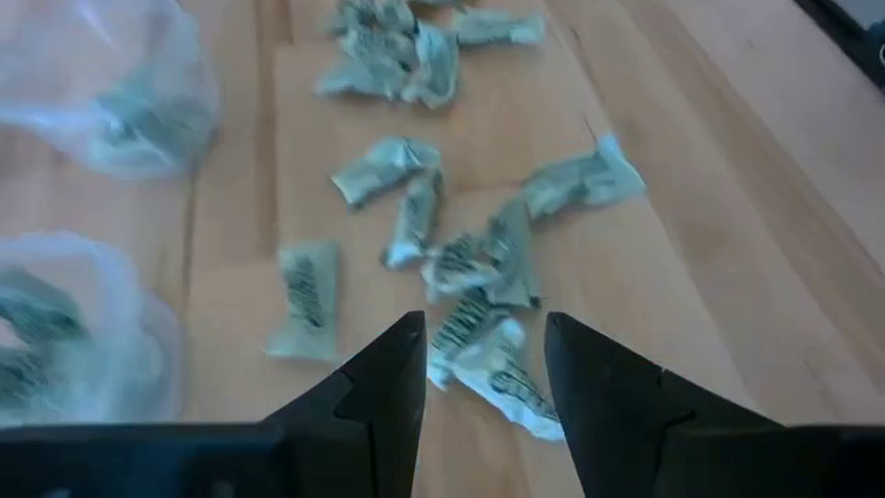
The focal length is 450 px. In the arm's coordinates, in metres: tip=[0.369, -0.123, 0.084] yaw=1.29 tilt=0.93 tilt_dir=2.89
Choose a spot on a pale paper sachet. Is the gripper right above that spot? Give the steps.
Pale paper sachet: at (306, 338)
Spot straight below the gripper: (483, 400)
Error right in the image ~ -0.070 m
Error up in the image ~ 0.027 m
Image right, in the arm's axes = (cos(yaw), sin(yaw)) = (cos(1.29), sin(1.29)) = (0.277, 0.961)
Image up, in the arm's axes = (-sin(yaw), cos(yaw)) = (-0.961, 0.277)
Move = error right * image right + error up * image up = -0.070 * (0.277, 0.961) + 0.027 * (-0.961, 0.277) = (-0.045, -0.060) m
Target = tip + move = (0.369, -0.123) + (-0.045, -0.060) = (0.324, -0.183) m
Distance to move = sqrt((-0.045)**2 + (-0.060)**2) = 0.075 m
Lined up (within 0.02 m)? 0.075 >= 0.02, so no
